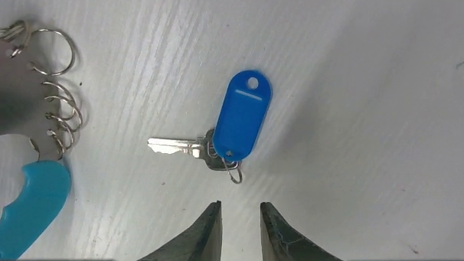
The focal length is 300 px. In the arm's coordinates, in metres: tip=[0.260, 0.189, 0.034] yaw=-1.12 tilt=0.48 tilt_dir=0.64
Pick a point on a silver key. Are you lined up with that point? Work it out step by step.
Silver key: at (200, 148)
Where the gripper would land: (246, 183)
Gap right in the image ~ -0.027 m
Gap up in the image ~ 0.021 m
Image right, in the arm's axes = (cos(yaw), sin(yaw)) = (cos(-1.12), sin(-1.12)) = (0.436, -0.900)
Image up, in the arm's axes = (-sin(yaw), cos(yaw)) = (0.900, 0.436)
Move = gap right * image right + gap up * image up = -0.027 * (0.436, -0.900) + 0.021 * (0.900, 0.436) = (0.007, 0.033) m
Goal = tip + move = (0.260, 0.189) + (0.007, 0.033) = (0.267, 0.222) m
Length of the move = sqrt(0.007**2 + 0.033**2) = 0.034 m
Lined up (within 0.02 m)? 0.034 >= 0.02, so no
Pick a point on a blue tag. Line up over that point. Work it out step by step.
Blue tag: at (249, 92)
Where the gripper would land: (246, 183)
Gap right in the image ~ 0.001 m
Gap up in the image ~ 0.052 m
Image right, in the arm's axes = (cos(yaw), sin(yaw)) = (cos(-1.12), sin(-1.12)) = (0.436, -0.900)
Image up, in the arm's axes = (-sin(yaw), cos(yaw)) = (0.900, 0.436)
Move = gap right * image right + gap up * image up = 0.001 * (0.436, -0.900) + 0.052 * (0.900, 0.436) = (0.047, 0.022) m
Goal = tip + move = (0.260, 0.189) + (0.047, 0.022) = (0.307, 0.211) m
Length of the move = sqrt(0.047**2 + 0.022**2) = 0.052 m
Lined up already (within 0.02 m)? 0.052 >= 0.02, so no
